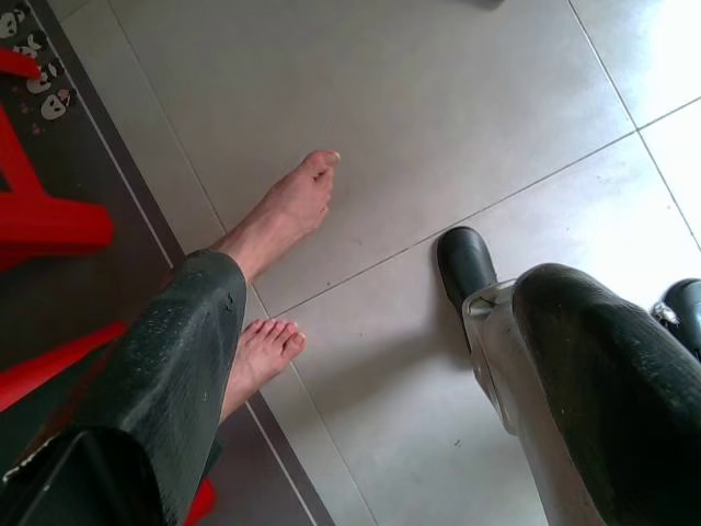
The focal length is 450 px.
Looking through the camera, the spot at (274, 306) is about 0.682 meters away.
The distance from the camera to the spot at (439, 309) is 0.650 meters.
The camera sees the spot at (72, 52) at a depth of 0.695 meters.
From the lens, the spot at (27, 99) is about 0.714 meters away.
The spot at (684, 221) is at a depth of 0.604 meters.
